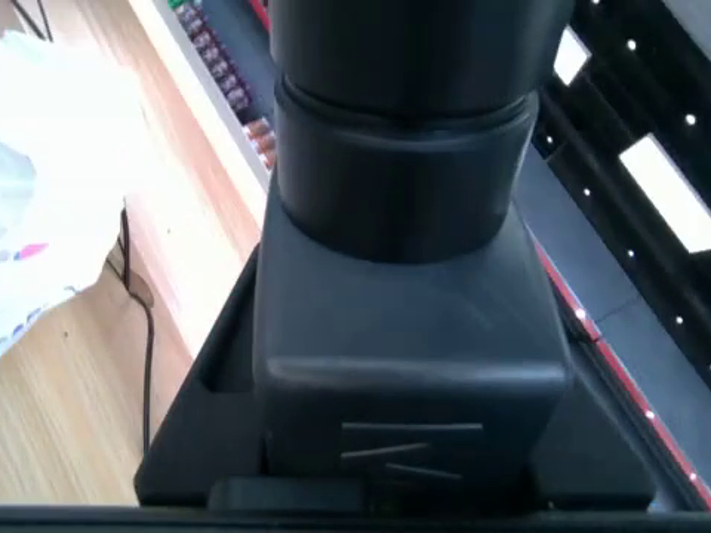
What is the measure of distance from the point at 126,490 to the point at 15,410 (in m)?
0.094

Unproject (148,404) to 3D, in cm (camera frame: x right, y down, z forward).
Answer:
(-16.9, 11.4, 38.7)

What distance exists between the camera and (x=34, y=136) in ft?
0.958

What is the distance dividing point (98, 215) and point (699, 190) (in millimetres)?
3417

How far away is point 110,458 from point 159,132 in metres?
0.354

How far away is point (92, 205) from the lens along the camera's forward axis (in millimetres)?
295

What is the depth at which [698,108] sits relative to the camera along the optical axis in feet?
8.492

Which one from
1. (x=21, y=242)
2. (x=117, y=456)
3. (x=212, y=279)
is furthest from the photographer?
(x=212, y=279)

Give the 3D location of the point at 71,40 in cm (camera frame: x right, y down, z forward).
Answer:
(-33.6, -26.8, 55.3)

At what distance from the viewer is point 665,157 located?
9.630ft

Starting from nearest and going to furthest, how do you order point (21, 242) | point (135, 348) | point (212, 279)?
point (21, 242) → point (135, 348) → point (212, 279)

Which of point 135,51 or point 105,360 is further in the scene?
point 135,51

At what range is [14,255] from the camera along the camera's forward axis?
25.7cm

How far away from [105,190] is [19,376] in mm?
129

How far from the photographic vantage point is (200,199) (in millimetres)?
516

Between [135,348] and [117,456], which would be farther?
[135,348]

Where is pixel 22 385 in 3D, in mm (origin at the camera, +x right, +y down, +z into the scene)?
(-206, 74, 288)

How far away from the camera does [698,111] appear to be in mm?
2600

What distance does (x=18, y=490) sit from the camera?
24.8 centimetres

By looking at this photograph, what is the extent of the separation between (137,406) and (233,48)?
6.430ft

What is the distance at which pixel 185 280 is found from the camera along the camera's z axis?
51.6cm

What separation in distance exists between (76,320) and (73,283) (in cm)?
11.2

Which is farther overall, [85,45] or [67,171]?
[85,45]
